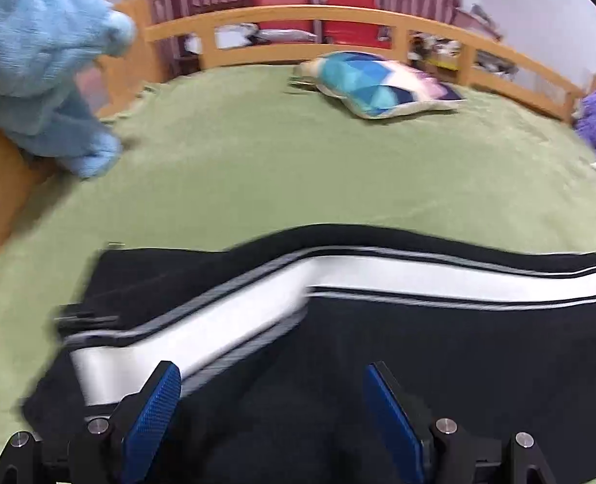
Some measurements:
> Does the spot at pixel column 99, row 290 sit beyond the 50 cm mark from the camera? Answer yes or no.
No
> Does the spot at pixel column 363, row 361 lie farther from the camera than the spot at pixel column 378, row 192? Answer yes or no.
No
> I want the one farther from the camera, the spot at pixel column 446, row 424 or the spot at pixel column 240, row 212. Tell me briefly.
The spot at pixel column 240, row 212 is further.
> How far do you reckon the spot at pixel column 197, row 325 is from the spot at pixel column 363, row 361? Tell me briefly.
Straight line: 12.2 cm.
> Please report the distance between the lens and the spot at pixel column 432, row 392. Tell me briefly.
I'd estimate 17.8 cm.
> Estimate the distance from the camera to the spot at pixel column 197, row 325. Tell me briefly.
Around 18.9 cm.
